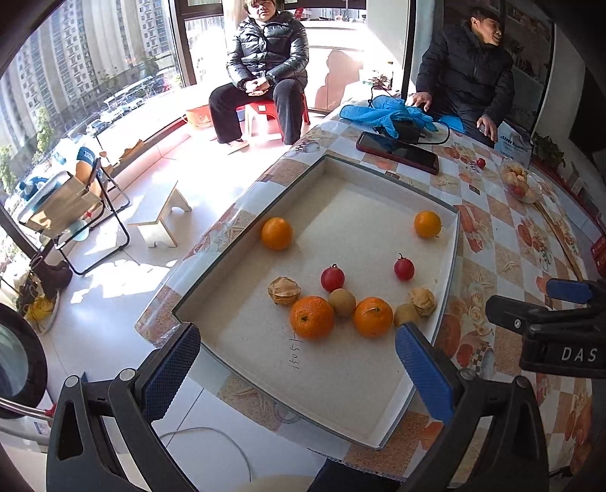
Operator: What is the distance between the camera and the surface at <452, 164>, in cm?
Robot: 37.0 cm
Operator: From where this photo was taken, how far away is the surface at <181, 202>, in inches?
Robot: 40.4 in
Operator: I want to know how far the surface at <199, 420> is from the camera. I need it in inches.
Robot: 22.8 in
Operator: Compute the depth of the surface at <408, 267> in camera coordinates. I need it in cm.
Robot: 22.0 cm
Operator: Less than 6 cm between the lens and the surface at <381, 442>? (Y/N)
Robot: N
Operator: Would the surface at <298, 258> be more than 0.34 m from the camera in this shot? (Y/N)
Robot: N
